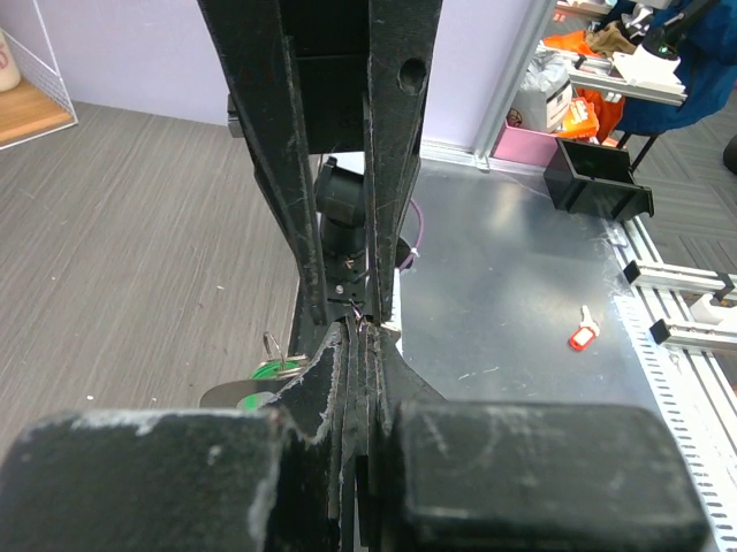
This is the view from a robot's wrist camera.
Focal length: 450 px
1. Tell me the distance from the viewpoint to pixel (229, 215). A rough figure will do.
65 cm
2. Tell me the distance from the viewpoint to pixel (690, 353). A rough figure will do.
64 cm
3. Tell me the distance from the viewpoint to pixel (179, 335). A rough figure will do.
52 cm
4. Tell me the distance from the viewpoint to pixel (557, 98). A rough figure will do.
79 cm
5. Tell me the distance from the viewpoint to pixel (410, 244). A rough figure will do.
68 cm
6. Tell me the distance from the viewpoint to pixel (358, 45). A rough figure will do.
13 cm
